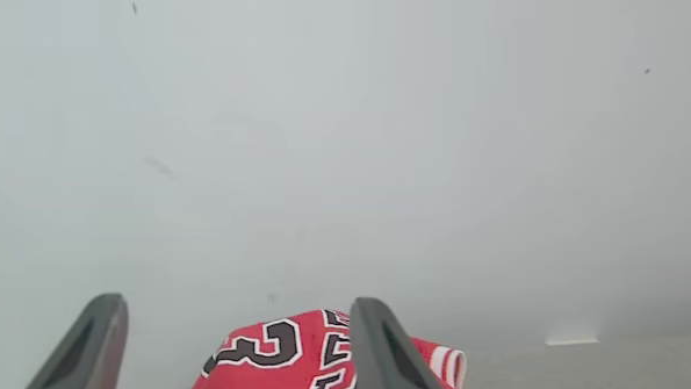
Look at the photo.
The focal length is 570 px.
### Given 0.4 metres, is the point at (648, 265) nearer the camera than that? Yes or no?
No.

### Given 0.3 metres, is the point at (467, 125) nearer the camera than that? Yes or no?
No.

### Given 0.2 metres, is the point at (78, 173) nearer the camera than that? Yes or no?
No.

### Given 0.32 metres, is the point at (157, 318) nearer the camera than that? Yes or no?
No.

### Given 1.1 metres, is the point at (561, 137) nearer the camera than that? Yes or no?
Yes.

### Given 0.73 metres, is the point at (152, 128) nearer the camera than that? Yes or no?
Yes.

